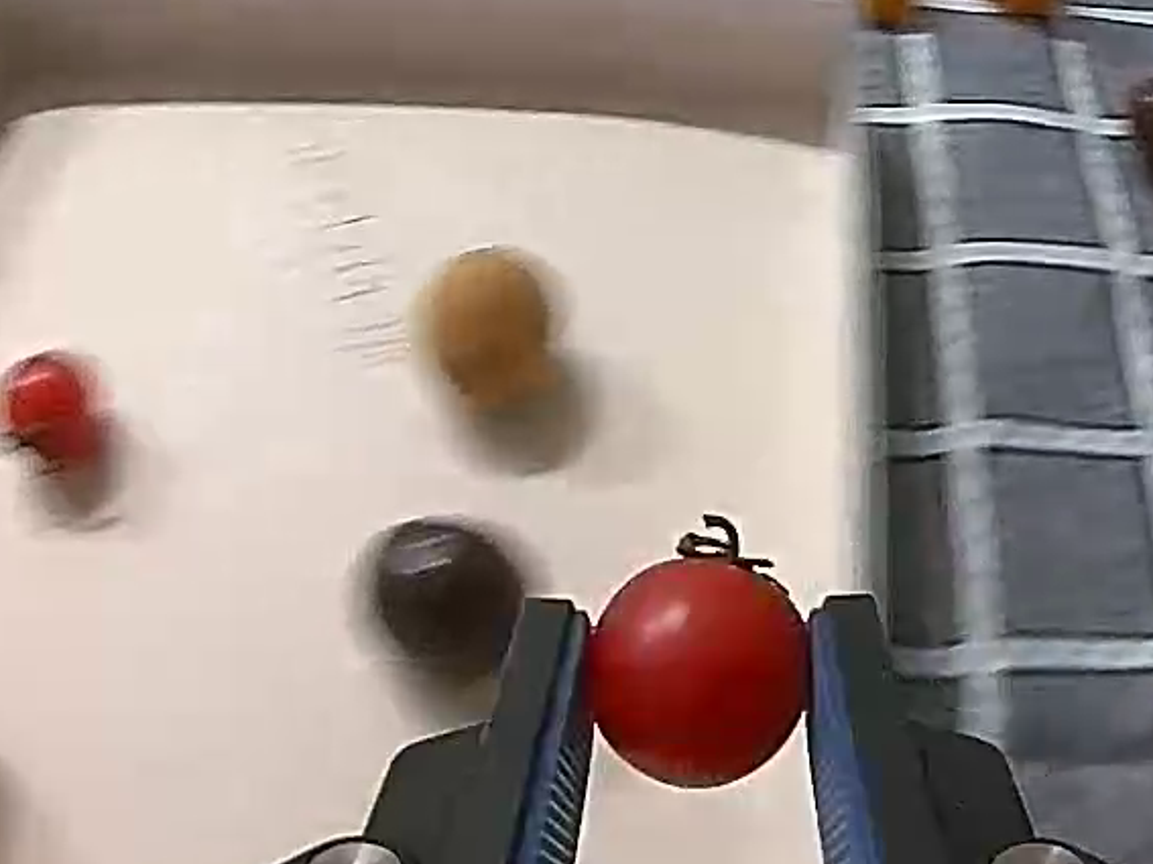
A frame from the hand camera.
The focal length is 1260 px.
dist the white tray at (405, 64) to the red cherry tomato at (700, 673) - 20 cm.
the red cherry tomato at (700, 673) measured width - 2 cm.
more remote of the small red tomato at (49, 403) and the red cherry tomato at (700, 673) - The small red tomato.
